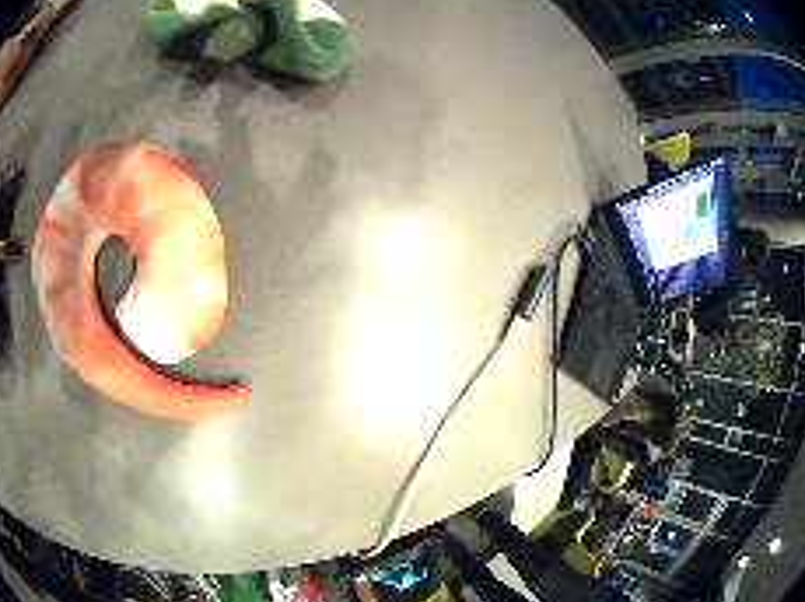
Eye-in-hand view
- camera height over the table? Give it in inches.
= 6.4
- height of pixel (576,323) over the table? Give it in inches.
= 0.7
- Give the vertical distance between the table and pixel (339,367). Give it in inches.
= 0.0
